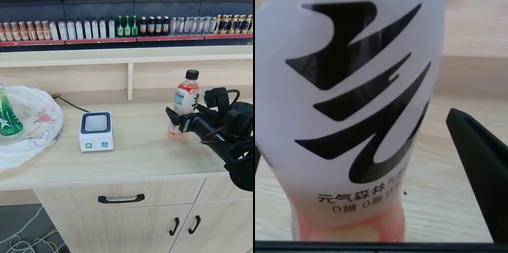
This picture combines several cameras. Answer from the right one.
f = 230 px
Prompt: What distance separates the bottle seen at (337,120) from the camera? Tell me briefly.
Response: Maybe 5 centimeters.

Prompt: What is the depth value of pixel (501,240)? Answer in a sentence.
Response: That's 9 centimeters.

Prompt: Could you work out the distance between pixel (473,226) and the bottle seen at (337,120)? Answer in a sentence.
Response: The distance is about 17 centimeters.

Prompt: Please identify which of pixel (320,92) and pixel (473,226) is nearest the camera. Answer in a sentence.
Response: Pixel (320,92) is nearer the lens.

